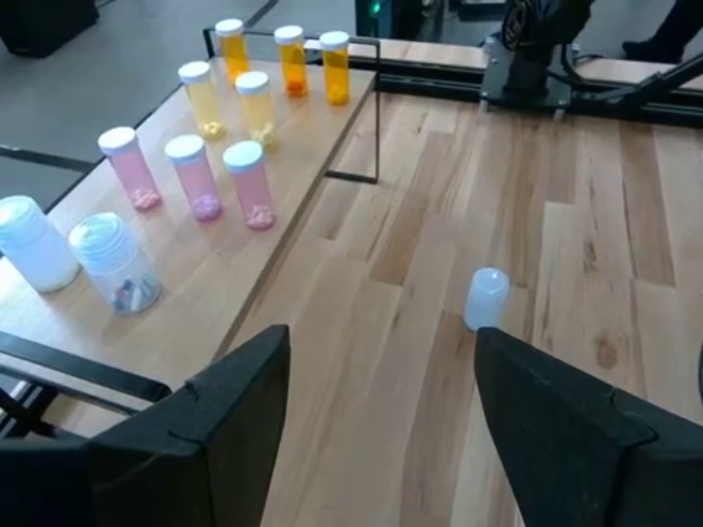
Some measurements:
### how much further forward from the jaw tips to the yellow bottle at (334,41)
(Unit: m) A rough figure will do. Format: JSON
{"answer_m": 0.37}

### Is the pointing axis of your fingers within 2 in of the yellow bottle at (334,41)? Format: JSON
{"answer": false}

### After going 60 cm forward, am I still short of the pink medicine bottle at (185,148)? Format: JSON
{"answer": false}

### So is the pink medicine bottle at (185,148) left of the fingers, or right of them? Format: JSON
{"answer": "left"}

